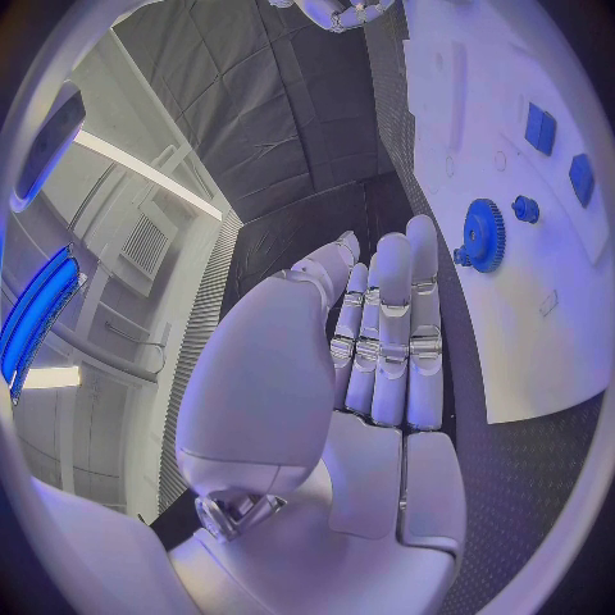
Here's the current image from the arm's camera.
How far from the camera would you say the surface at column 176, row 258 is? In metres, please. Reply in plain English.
From the lens, the surface at column 176, row 258 is about 1.613 metres away.
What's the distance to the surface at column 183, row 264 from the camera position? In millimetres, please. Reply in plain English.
Seen from the camera, the surface at column 183, row 264 lies at a depth of 1516 millimetres.
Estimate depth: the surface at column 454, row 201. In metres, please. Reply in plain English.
The surface at column 454, row 201 has a depth from the camera of 0.159 metres.
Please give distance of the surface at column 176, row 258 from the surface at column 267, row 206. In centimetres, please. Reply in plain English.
In the real scene, the surface at column 176, row 258 and the surface at column 267, row 206 are separated by 128.6 centimetres, point to point.
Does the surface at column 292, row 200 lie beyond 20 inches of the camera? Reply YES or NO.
YES
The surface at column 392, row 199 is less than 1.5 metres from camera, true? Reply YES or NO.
YES
